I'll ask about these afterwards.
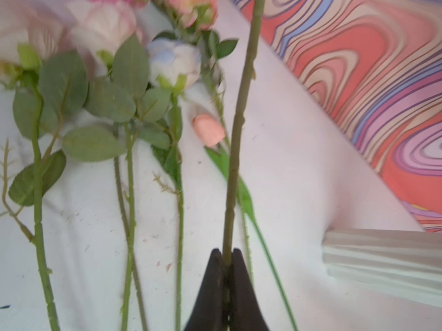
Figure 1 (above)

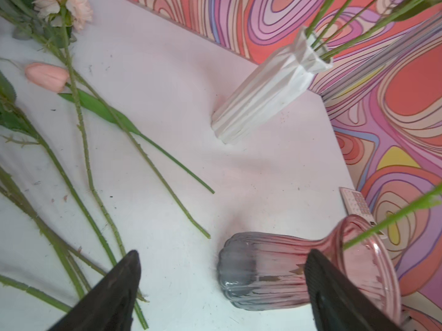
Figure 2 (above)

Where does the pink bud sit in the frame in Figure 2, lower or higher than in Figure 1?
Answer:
higher
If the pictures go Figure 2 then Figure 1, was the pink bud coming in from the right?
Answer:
no
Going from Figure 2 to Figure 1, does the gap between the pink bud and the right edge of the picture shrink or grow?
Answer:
shrink
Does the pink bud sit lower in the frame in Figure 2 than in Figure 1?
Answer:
no
